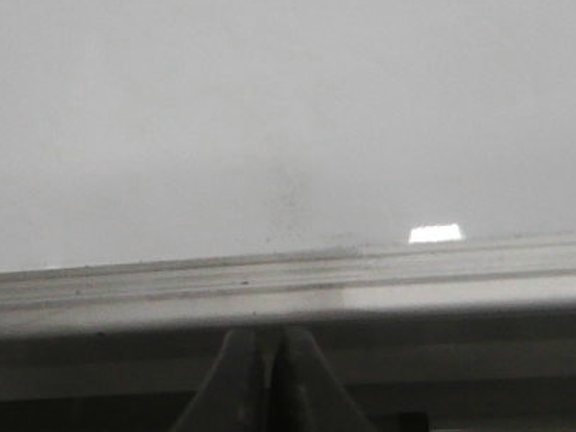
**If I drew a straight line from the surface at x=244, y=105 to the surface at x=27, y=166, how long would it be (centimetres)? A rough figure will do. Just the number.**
8

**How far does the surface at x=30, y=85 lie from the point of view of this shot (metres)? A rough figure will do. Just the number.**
0.24

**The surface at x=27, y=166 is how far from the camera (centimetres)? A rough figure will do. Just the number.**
24

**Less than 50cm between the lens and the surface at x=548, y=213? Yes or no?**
yes

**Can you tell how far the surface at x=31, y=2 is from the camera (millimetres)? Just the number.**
240

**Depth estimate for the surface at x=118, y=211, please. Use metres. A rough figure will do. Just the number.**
0.23

